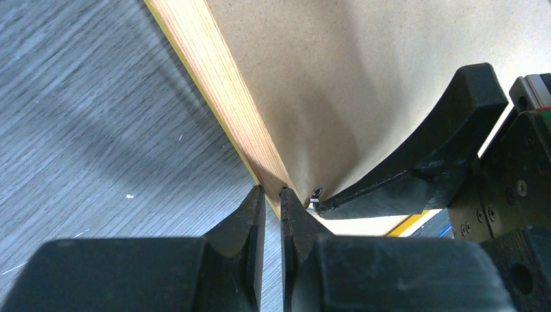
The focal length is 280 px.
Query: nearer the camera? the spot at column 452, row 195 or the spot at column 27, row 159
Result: The spot at column 27, row 159
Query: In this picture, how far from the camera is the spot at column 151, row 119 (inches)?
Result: Roughly 4.6 inches
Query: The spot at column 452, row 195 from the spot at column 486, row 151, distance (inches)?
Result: Roughly 1.7 inches
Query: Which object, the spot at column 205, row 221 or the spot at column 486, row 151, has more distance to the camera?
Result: The spot at column 205, row 221
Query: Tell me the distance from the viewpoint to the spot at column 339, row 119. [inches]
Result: Roughly 6.1 inches
